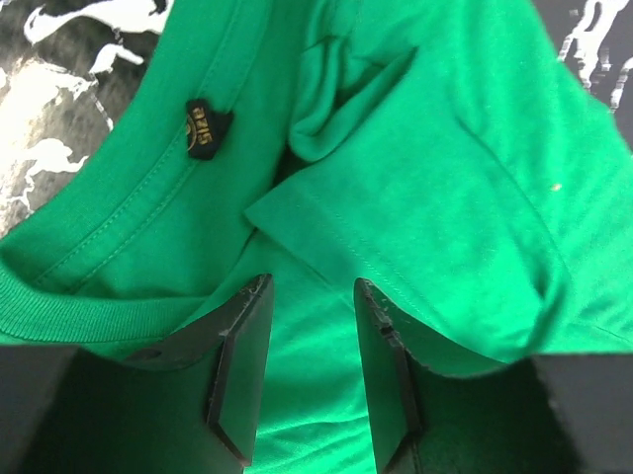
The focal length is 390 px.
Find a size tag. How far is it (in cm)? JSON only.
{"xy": [208, 125], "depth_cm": 11.9}
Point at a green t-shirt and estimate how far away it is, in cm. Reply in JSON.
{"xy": [460, 180], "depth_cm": 16.2}
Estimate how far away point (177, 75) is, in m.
0.115
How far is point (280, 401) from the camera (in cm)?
16.2
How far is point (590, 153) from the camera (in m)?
0.193
